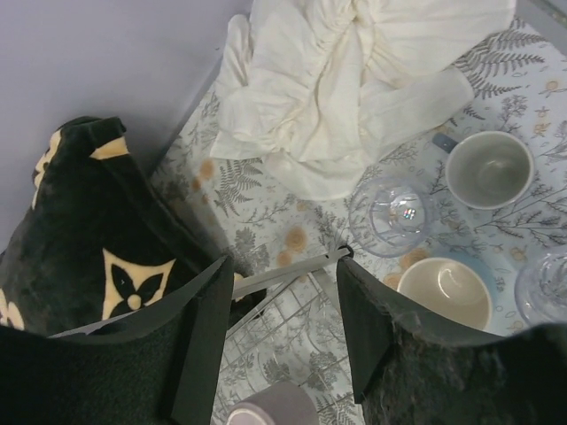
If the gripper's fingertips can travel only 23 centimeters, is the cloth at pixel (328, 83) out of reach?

Yes.

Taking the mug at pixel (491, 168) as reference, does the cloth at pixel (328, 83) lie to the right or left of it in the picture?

Left.

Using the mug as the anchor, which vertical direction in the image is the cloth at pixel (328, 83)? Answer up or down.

Up.

